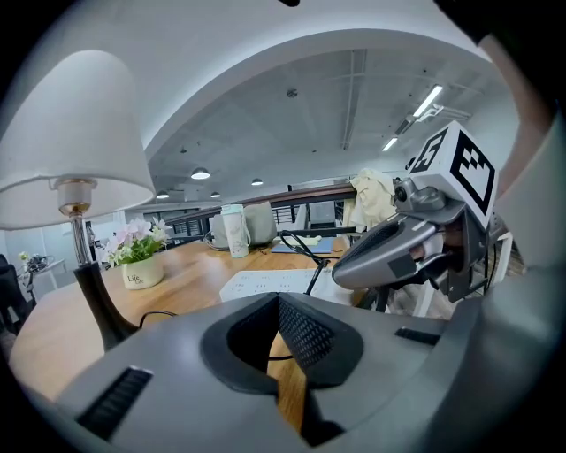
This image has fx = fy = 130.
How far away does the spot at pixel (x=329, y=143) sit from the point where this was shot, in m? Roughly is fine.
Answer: Approximately 4.4 metres.
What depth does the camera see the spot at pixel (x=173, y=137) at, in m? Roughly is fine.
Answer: The spot at pixel (x=173, y=137) sits about 2.5 metres away.
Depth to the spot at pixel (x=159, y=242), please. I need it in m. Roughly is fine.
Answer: The camera is 0.3 metres from the spot at pixel (x=159, y=242).
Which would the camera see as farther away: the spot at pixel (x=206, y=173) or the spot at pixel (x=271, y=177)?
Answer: The spot at pixel (x=271, y=177) is farther.
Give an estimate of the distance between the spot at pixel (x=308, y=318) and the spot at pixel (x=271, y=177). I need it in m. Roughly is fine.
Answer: They're about 6.3 metres apart.
